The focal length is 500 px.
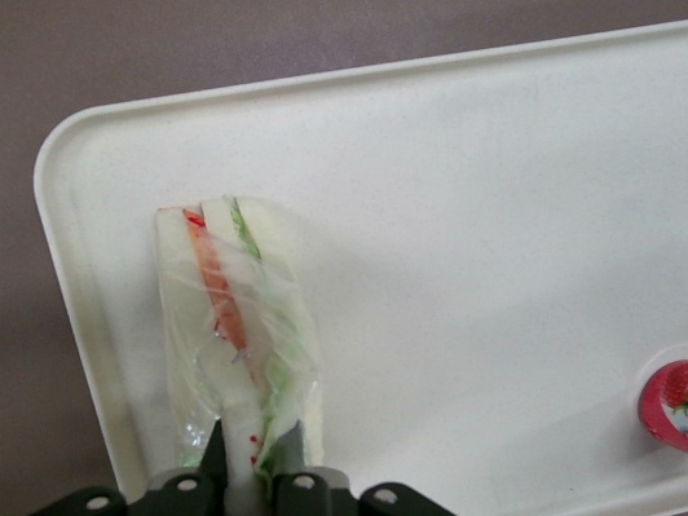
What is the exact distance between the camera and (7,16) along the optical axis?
205mm

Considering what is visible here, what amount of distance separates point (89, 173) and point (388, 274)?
145 millimetres

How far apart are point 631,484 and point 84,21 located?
37.4cm

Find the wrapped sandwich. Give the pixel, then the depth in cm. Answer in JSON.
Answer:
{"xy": [238, 336], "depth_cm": 16.9}

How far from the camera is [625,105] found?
0.845ft

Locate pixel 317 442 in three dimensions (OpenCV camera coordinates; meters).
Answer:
(-0.010, 0.067, 0.179)

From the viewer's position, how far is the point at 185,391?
167 millimetres

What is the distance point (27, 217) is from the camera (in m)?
0.218

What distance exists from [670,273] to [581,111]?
0.103 m

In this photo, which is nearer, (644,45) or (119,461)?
(119,461)

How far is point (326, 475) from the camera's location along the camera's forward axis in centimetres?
12.6

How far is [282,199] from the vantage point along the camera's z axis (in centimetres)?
23.4

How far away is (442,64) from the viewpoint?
237 mm

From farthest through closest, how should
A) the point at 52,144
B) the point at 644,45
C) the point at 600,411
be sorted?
the point at 600,411
the point at 644,45
the point at 52,144

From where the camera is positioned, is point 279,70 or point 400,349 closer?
point 279,70

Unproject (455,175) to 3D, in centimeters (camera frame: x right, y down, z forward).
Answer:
(5.4, -4.0, 24.7)

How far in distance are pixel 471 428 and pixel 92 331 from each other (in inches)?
7.87

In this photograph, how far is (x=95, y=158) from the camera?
0.216 metres
